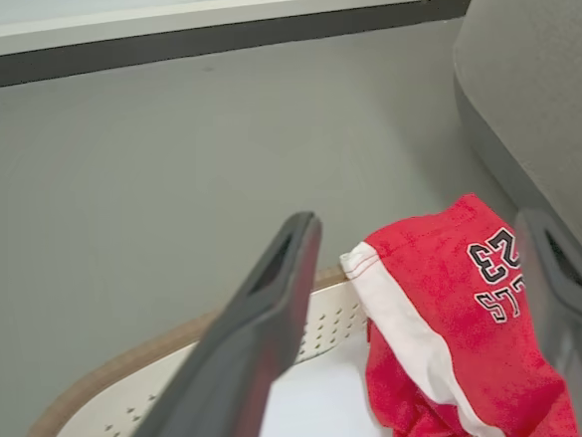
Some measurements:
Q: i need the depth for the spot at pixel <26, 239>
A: 48.7 cm
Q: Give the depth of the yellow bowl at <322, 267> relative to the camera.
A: no yellow bowl in view
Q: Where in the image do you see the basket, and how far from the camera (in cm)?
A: <59, 406>, 27.2 cm
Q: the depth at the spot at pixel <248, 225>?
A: 51.0 cm
